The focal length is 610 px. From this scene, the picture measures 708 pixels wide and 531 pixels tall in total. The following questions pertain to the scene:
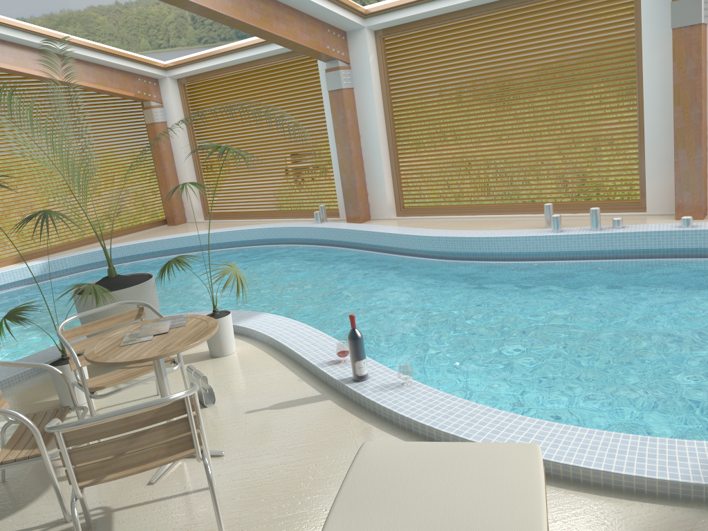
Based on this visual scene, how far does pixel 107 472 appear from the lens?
2531mm

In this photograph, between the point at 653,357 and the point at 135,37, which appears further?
the point at 135,37

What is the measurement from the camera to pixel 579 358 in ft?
15.1

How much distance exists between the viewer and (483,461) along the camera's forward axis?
87.5 inches

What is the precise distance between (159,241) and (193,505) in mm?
8732

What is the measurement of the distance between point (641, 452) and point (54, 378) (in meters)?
3.73

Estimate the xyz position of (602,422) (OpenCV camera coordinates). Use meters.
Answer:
(1.49, 0.95, 3.68)

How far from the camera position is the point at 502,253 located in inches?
301

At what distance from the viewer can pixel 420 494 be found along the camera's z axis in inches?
82.0

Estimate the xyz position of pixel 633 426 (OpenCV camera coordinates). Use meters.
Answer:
(1.64, 0.94, 3.60)

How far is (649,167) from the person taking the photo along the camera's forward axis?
768 cm

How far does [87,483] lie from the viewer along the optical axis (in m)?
2.61

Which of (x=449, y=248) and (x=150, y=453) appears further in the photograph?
(x=449, y=248)

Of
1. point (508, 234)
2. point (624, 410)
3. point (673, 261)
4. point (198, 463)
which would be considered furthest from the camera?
point (508, 234)

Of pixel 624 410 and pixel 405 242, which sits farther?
pixel 405 242

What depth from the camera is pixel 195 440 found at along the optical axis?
262 cm

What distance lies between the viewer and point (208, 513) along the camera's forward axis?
290 centimetres

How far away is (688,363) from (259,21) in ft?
22.0

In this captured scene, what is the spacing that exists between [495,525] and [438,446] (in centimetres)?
51

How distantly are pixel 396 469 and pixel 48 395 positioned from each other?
3.44 meters

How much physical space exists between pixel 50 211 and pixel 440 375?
2.98 m

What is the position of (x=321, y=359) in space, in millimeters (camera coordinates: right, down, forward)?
(-235, 670, 4384)

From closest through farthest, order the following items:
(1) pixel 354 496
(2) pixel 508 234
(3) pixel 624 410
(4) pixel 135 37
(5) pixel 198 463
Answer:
(1) pixel 354 496 < (5) pixel 198 463 < (3) pixel 624 410 < (2) pixel 508 234 < (4) pixel 135 37
